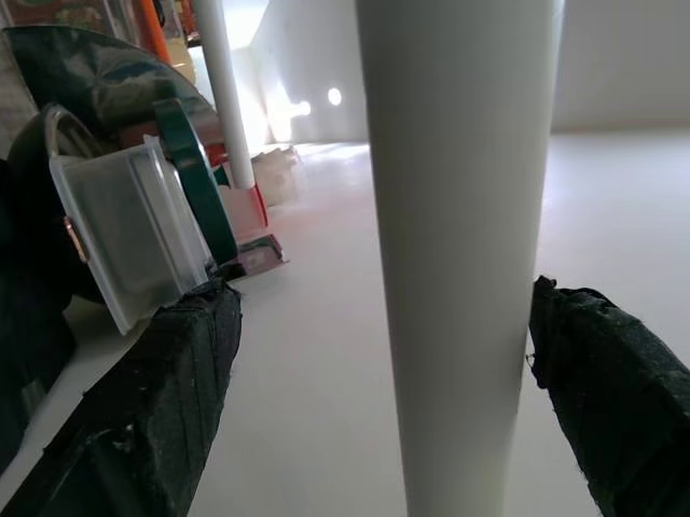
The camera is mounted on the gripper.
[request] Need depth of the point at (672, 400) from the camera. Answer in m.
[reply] Roughly 0.061 metres
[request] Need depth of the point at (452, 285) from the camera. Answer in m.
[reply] Roughly 0.078 metres
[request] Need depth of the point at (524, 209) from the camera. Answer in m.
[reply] Roughly 0.073 metres
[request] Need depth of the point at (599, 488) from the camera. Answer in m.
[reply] Roughly 0.074 metres
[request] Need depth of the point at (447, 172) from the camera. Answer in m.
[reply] Roughly 0.069 metres
